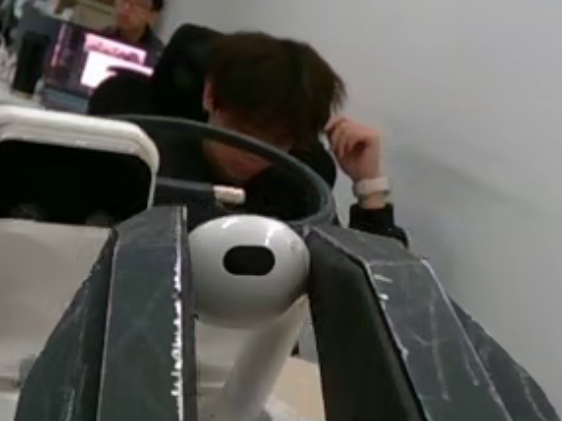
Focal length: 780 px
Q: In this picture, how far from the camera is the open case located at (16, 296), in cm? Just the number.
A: 16.6
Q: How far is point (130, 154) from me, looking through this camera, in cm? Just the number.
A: 19.2
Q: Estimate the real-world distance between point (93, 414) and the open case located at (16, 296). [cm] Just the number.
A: 11.4
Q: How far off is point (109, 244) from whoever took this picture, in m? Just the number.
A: 0.084
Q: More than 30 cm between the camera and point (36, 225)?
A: no
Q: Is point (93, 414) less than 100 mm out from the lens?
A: yes
